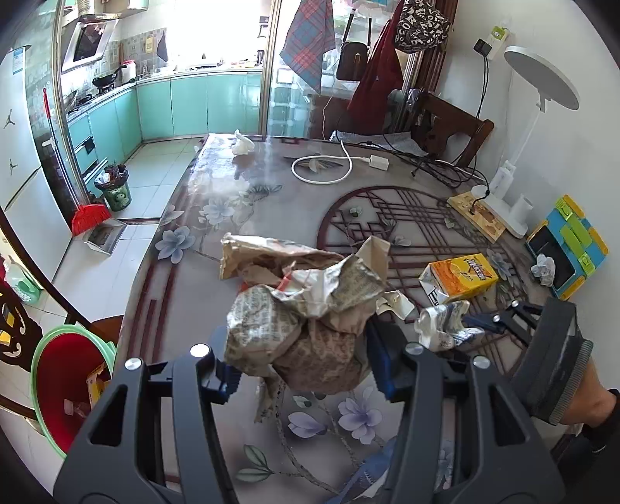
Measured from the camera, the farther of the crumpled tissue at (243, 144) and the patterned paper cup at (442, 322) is the crumpled tissue.
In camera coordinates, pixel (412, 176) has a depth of 21 in.
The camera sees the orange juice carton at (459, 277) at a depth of 11 in.
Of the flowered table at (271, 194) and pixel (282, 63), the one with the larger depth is pixel (282, 63).
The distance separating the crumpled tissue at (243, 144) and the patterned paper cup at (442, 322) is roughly 19 in.
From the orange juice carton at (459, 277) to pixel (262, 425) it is 12 in.
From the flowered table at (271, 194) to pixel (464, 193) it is 20 in.
